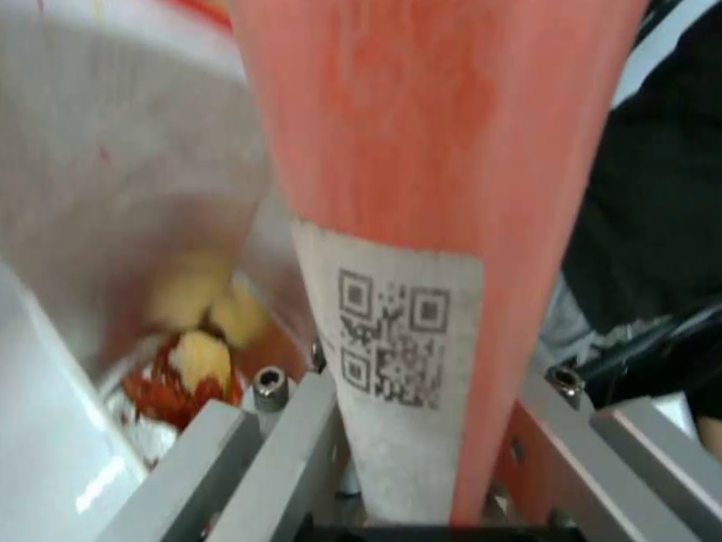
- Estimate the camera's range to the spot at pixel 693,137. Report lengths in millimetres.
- I'd estimate 542 mm.
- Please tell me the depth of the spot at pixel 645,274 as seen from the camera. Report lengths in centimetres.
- Somewhere near 60.0 cm.
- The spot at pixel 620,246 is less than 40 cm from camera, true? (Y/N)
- N
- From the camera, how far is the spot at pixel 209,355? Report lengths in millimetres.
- 388 mm, roughly.
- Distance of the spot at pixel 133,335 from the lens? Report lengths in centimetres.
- The spot at pixel 133,335 sits about 34.5 cm away.
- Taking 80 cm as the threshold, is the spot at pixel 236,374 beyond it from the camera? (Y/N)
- N
